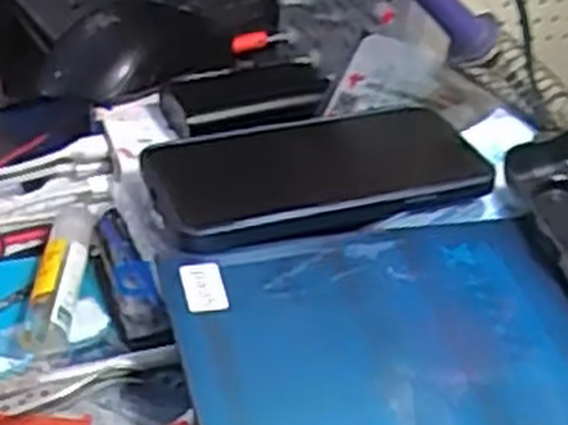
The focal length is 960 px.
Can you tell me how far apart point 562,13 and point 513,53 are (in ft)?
0.201

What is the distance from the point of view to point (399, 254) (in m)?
0.458

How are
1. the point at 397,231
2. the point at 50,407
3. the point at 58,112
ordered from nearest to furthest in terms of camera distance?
the point at 50,407 → the point at 397,231 → the point at 58,112

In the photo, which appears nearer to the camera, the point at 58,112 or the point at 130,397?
the point at 130,397

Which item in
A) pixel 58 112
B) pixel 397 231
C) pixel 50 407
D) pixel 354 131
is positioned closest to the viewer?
pixel 50 407

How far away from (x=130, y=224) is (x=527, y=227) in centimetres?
19.1

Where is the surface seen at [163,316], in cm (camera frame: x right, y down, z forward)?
(-5.3, 4.6, 42.8)

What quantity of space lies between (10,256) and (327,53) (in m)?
0.243

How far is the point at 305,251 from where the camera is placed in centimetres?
43.8

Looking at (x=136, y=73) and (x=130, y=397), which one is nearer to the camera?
(x=130, y=397)

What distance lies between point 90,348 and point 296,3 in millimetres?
281

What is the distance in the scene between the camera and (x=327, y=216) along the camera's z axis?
0.434 meters

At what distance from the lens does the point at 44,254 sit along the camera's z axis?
0.458 m

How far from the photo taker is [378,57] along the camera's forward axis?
20.49 inches

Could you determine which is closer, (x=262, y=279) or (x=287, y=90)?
(x=262, y=279)

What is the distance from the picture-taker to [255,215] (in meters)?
0.419

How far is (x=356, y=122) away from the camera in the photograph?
0.504 m

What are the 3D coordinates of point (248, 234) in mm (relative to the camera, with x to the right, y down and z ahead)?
(-15, 9, 423)

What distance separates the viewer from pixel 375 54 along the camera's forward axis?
1.706ft

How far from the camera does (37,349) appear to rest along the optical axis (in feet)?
1.398

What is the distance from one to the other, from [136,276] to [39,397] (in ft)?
0.213

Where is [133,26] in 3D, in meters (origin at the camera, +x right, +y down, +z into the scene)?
(-0.091, -0.113, 0.580)

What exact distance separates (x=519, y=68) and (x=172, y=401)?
255 millimetres
